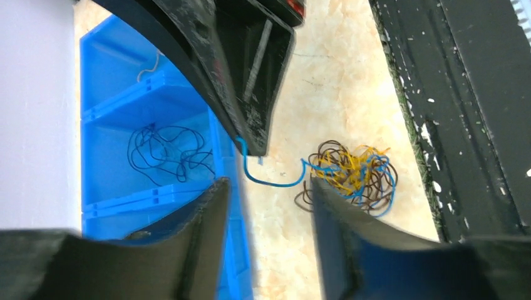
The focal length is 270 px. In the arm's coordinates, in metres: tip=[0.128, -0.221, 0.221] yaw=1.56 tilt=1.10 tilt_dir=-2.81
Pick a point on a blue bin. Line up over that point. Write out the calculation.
Blue bin: at (129, 102)
Where the gripper would land: (364, 185)
Gap right in the picture ≈ -0.293 m
Gap up in the picture ≈ 0.116 m
Picture right, in the arm's axes = (cos(yaw), sin(yaw)) = (cos(1.56), sin(1.56)) = (0.011, 1.000)
Picture up, in the arm's axes = (-sin(yaw), cos(yaw)) = (-1.000, 0.011)
Move = gap right · picture right + gap up · picture up = -0.293 · (0.011, 1.000) + 0.116 · (-1.000, 0.011) = (-0.119, -0.292) m
New position = tip + move = (0.128, -0.221) + (-0.119, -0.292) = (0.009, -0.513) m
Distance to move = √((-0.119)² + (-0.292)²) = 0.315 m
Lined up before the move (within 0.02 m)? 0.315 ≥ 0.02, so no
